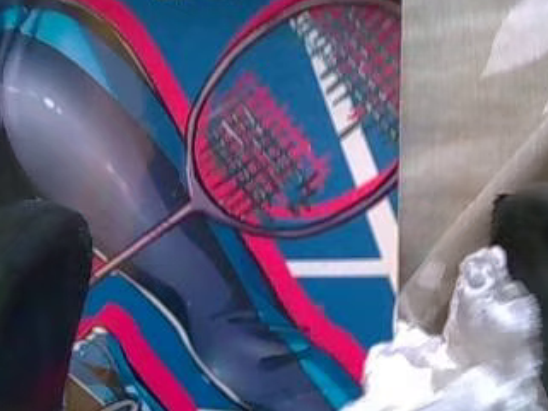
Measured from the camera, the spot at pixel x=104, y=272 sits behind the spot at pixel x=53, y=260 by 4.5 centimeters.
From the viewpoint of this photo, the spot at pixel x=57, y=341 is 8.2 centimeters away.
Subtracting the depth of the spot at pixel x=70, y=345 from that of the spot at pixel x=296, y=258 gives 2.7 centimeters.
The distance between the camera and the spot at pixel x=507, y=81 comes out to 14.1 centimeters.
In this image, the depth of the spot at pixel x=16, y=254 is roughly 7.3 centimeters.
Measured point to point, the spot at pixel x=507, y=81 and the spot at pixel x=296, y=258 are 6.0 centimeters apart.
